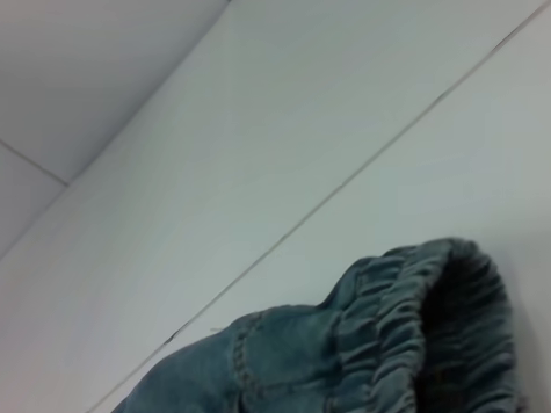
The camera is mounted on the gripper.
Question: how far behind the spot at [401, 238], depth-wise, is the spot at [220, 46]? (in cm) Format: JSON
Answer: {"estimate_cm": 49.6}

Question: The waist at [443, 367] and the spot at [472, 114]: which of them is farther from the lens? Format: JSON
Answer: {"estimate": "spot at [472, 114]"}

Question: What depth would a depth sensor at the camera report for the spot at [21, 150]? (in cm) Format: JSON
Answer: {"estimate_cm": 102.6}

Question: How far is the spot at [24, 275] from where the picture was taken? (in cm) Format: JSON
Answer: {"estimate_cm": 98.4}

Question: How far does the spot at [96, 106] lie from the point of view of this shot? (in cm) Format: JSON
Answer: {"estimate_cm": 99.1}

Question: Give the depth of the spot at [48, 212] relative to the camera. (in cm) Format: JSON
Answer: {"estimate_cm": 109.5}

